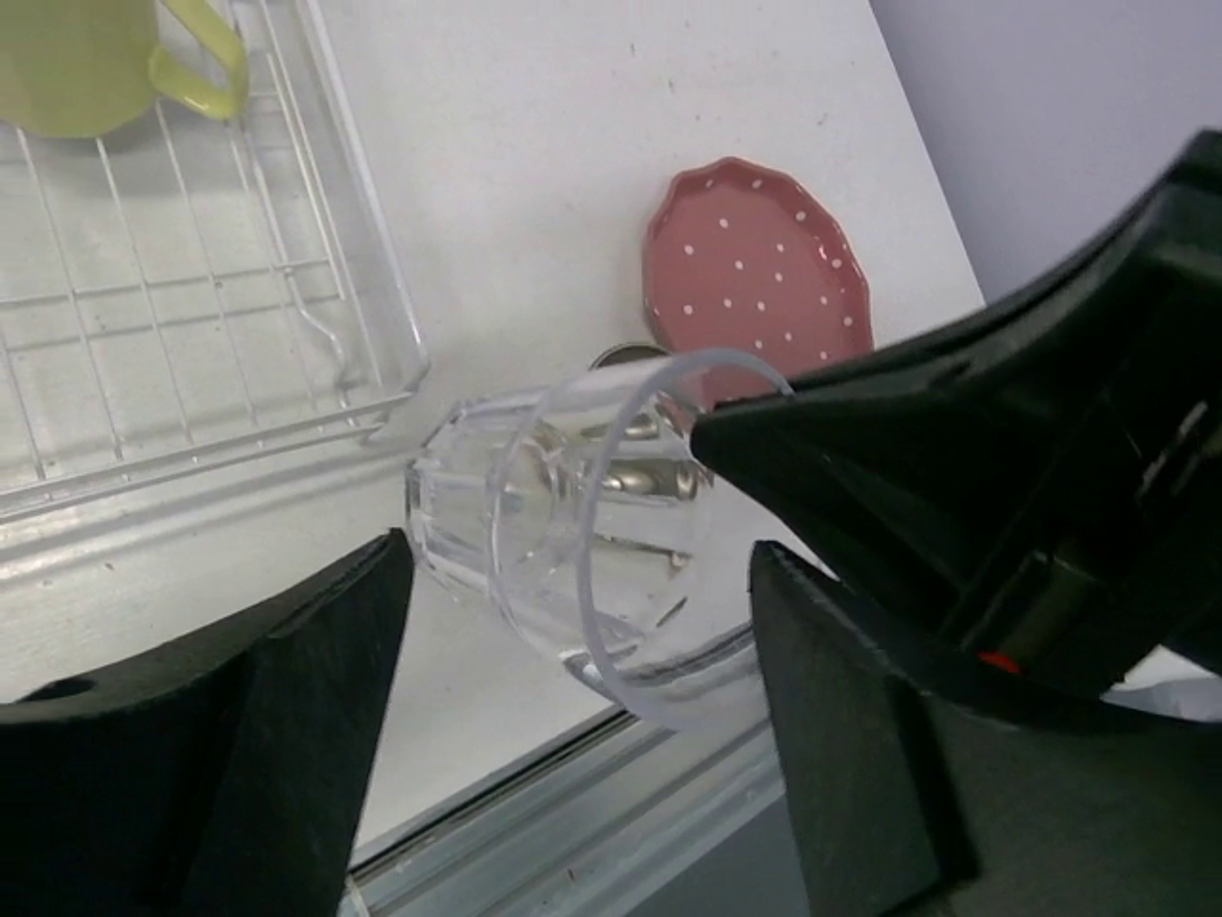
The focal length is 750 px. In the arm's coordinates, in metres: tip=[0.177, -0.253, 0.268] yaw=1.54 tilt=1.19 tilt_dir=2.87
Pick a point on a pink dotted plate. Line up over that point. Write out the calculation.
Pink dotted plate: pixel (753, 268)
Going straight down, the gripper lands at: (336, 607)
Error right in the picture: about 0.257 m
Error up in the picture: about 0.244 m
Picture right, in the arm's axes = (cos(yaw), sin(yaw)) = (cos(1.54), sin(1.54)) = (0.031, 1.000)
Picture up, in the arm's axes = (-sin(yaw), cos(yaw)) = (-1.000, 0.031)
Move = error right * picture right + error up * picture up = 0.257 * (0.031, 1.000) + 0.244 * (-1.000, 0.031) = (-0.236, 0.265) m
Goal = tip + move = (0.177, -0.253) + (-0.236, 0.265) = (-0.059, 0.012) m
Length of the move = sqrt((-0.236)^2 + 0.265^2) = 0.355 m
Lined up before moving (within 0.02 m)? 0.355 >= 0.02, so no
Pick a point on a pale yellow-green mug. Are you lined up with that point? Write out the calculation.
Pale yellow-green mug: pixel (86, 65)
Going straight down, the gripper lands at: (336, 607)
Error right in the picture: about -0.125 m
Error up in the picture: about 0.192 m
Picture right, in the arm's axes = (cos(yaw), sin(yaw)) = (cos(1.54), sin(1.54)) = (0.031, 1.000)
Picture up, in the arm's axes = (-sin(yaw), cos(yaw)) = (-1.000, 0.031)
Move = error right * picture right + error up * picture up = -0.125 * (0.031, 1.000) + 0.192 * (-1.000, 0.031) = (-0.196, -0.119) m
Goal = tip + move = (0.177, -0.253) + (-0.196, -0.119) = (-0.019, -0.372) m
Length of the move = sqrt((-0.196)^2 + (-0.119)^2) = 0.229 m
Lined up (within 0.02 m)? 0.229 >= 0.02, so no
